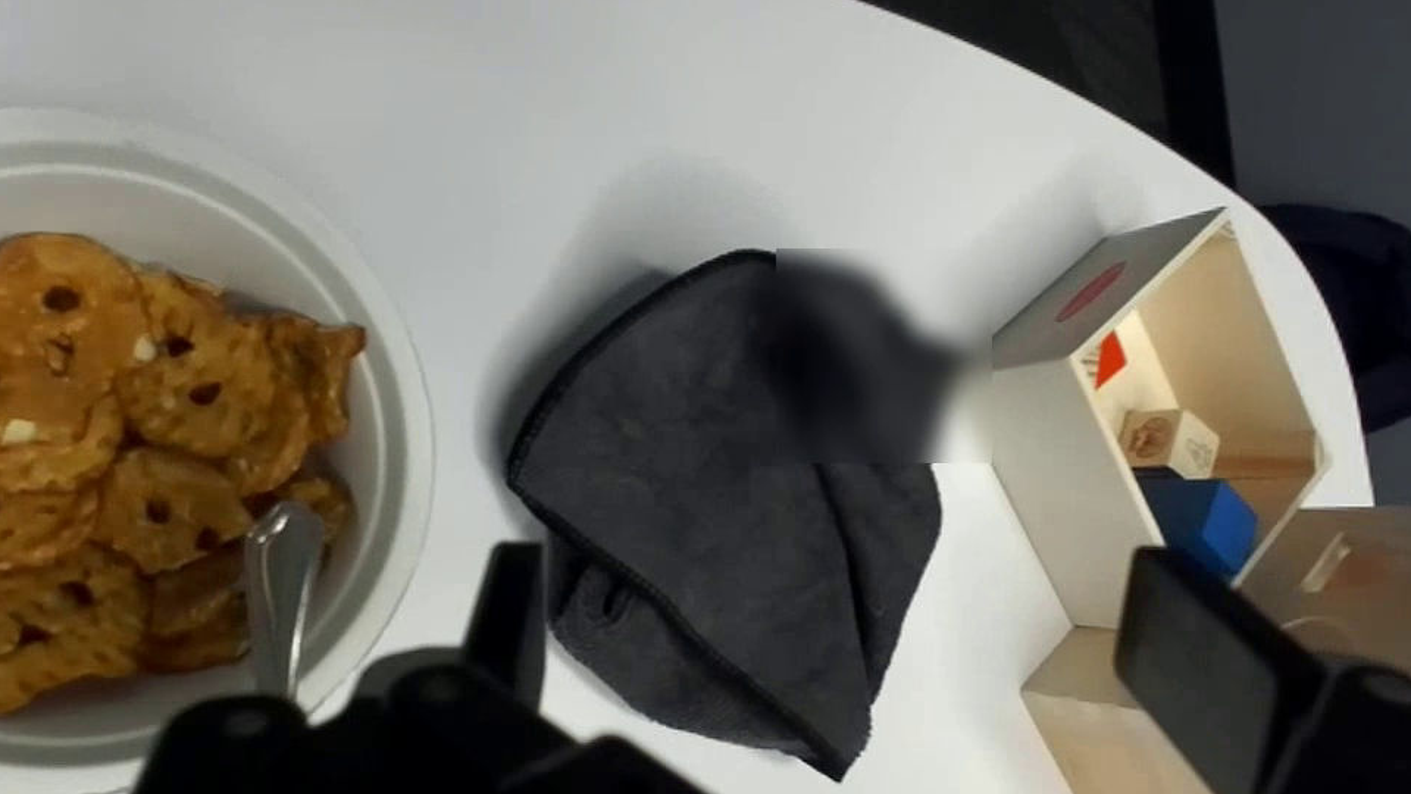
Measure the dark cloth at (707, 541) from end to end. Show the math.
Real span ~ 15.3 cm
Edges: (647, 715), (805, 261)
Span in pixels = sqrt((805 - 647)**2 + (715 - 261)**2) = 481 px
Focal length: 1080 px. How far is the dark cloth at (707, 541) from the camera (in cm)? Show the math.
Distance from the camera = focal length * real span / span in pixels = 1080 * 15.3 / 481 = 34.4 cm
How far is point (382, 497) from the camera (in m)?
0.28
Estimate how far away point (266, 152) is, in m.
0.32
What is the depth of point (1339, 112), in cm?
154.9
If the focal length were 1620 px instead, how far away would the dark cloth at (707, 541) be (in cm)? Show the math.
Distance from the camera = focal length * real span / span in pixels = 1620 * 15.3 / 481 = 51.5 cm
